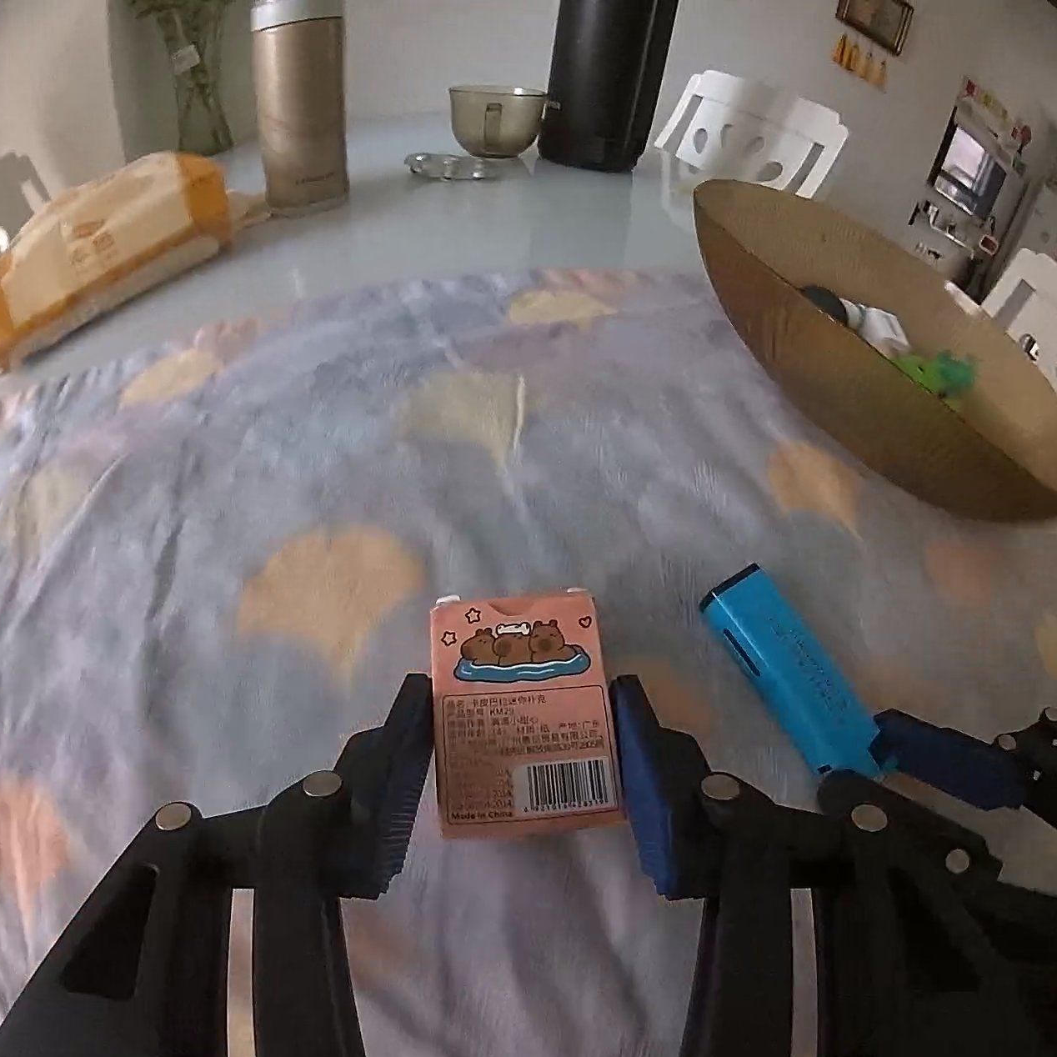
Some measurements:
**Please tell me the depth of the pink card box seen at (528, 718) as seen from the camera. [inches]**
3.9 in

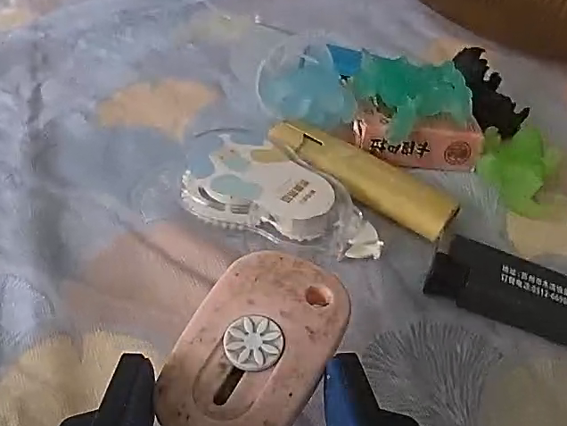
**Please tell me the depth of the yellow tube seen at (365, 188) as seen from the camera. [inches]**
7.7 in

